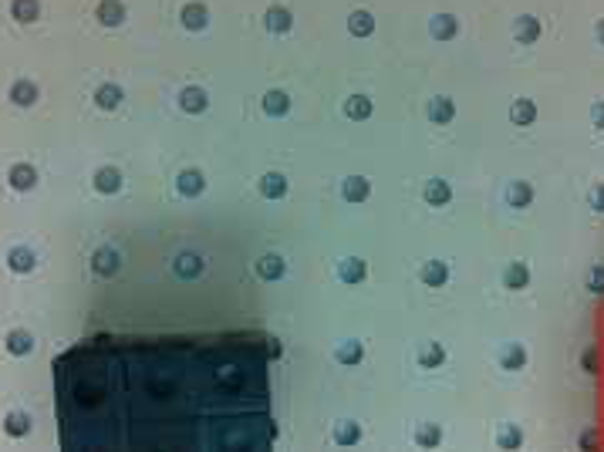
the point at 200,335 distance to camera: 31.2 cm
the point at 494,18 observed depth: 32.0 cm
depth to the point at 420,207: 32.0 cm
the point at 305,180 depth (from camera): 32.0 cm
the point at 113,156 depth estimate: 32.0 cm
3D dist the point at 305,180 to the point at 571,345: 9.8 cm
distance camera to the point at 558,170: 32.0 cm
